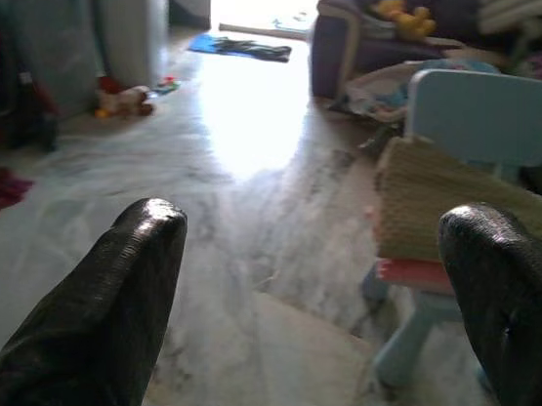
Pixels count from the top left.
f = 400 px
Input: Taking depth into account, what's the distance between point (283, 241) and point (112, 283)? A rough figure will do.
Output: ~123 centimetres
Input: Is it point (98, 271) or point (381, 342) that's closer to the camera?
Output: Point (98, 271)
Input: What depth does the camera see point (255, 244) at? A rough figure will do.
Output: ~126 centimetres
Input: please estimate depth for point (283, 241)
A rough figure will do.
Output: ~129 centimetres
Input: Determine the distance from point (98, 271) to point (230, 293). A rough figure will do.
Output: ~107 centimetres
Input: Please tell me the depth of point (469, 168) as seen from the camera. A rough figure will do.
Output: ~89 centimetres
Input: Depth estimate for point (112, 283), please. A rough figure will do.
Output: ~7 centimetres
